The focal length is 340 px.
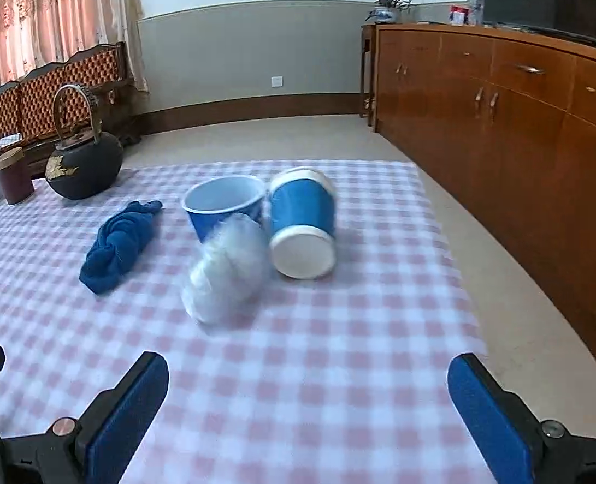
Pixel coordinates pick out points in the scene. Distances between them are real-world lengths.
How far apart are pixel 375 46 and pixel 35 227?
7.214ft

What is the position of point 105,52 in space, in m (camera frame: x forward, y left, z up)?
(1.913, 1.446, 1.438)

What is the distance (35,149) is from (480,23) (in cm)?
281.4

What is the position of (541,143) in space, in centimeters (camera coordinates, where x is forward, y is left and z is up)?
(79.0, -73.3, 31.0)

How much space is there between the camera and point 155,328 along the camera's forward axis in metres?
0.246

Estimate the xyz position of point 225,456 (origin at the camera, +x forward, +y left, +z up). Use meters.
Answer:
(0.160, 0.042, -0.122)

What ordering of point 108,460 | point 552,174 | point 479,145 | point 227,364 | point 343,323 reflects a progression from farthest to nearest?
point 479,145 → point 552,174 → point 343,323 → point 227,364 → point 108,460

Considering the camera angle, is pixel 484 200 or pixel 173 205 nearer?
pixel 173 205

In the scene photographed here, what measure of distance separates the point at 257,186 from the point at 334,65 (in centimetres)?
246.0

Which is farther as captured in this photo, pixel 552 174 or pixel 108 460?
pixel 552 174

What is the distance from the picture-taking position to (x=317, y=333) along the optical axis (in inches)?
9.32

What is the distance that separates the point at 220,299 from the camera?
0.239 m

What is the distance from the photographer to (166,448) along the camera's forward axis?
162 mm

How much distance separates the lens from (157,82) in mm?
2272

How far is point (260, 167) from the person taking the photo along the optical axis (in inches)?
19.89

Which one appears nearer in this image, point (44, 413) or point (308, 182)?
point (44, 413)

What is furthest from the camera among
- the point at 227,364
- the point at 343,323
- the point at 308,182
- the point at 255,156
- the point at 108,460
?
the point at 255,156

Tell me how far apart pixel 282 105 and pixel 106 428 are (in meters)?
2.711

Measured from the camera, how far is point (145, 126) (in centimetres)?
245.2

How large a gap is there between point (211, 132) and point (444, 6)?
1871 millimetres

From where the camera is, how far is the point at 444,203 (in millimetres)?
1348

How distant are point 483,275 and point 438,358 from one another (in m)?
0.893

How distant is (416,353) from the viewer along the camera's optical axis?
214 millimetres
